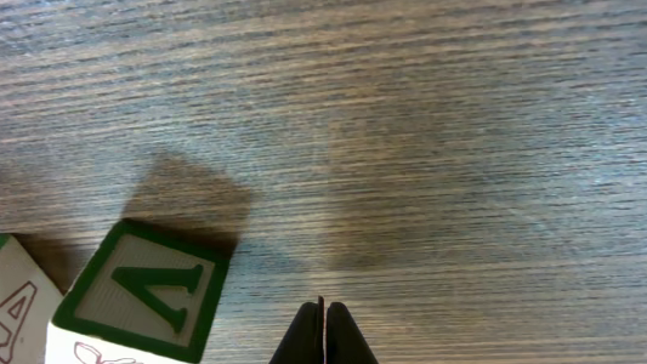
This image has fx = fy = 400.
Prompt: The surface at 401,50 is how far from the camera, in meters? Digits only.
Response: 0.068

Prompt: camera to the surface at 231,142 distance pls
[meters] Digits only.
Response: 0.081

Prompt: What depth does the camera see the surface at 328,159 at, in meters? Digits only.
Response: 0.082

